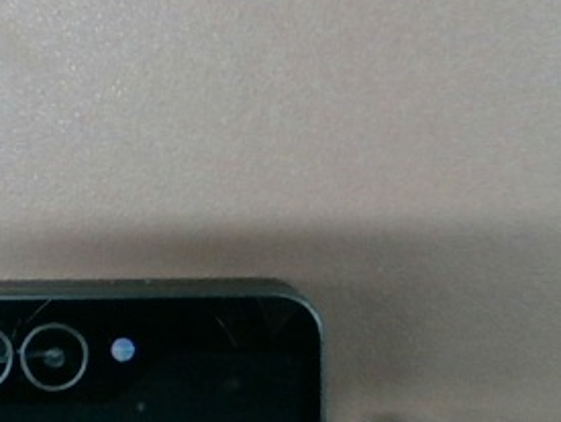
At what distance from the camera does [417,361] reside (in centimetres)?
16.8

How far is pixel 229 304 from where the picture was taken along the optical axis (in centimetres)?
14.0

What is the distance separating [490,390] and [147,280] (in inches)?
2.91

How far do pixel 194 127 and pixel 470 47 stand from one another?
0.058 metres

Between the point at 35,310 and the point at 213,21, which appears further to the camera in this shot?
the point at 213,21

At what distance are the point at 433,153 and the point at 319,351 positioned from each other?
49 mm

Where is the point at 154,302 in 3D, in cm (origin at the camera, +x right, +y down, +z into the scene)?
(-2.2, 1.6, 13.8)

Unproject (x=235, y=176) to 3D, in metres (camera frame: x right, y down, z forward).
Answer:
(-0.009, -0.007, 0.159)

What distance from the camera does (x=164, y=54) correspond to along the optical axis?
15.5 cm

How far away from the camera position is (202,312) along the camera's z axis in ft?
0.457

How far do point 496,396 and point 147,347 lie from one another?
0.076 meters

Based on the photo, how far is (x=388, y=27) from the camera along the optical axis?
6.34 inches

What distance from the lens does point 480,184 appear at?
0.167 metres

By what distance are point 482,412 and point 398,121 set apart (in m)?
0.062

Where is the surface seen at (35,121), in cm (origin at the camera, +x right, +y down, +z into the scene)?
(-4.9, -1.8, 15.2)

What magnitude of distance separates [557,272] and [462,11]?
5.7 centimetres

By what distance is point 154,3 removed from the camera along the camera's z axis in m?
0.153

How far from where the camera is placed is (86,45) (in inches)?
5.99

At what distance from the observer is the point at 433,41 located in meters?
0.163

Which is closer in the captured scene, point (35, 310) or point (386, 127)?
point (35, 310)
